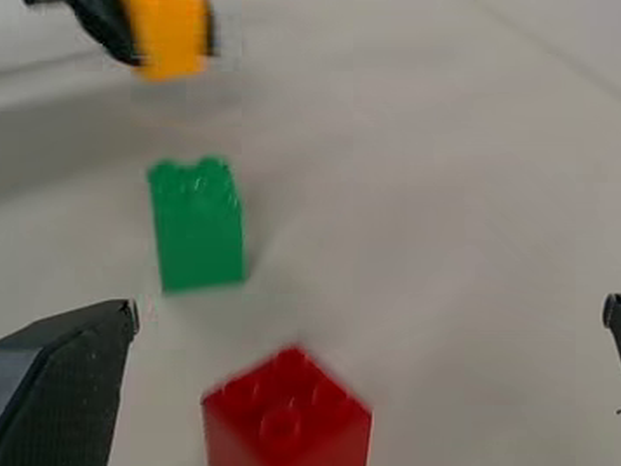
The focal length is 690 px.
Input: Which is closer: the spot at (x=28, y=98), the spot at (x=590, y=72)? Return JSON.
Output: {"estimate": "spot at (x=28, y=98)"}
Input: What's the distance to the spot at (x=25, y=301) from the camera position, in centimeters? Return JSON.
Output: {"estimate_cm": 25.8}
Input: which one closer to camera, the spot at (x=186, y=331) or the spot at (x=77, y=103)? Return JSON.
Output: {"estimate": "spot at (x=186, y=331)"}
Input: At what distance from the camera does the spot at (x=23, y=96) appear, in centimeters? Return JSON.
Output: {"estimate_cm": 39.7}
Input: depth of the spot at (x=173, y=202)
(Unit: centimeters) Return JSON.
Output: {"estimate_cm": 24.8}
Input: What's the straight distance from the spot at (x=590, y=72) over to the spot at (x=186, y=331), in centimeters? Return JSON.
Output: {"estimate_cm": 36.2}
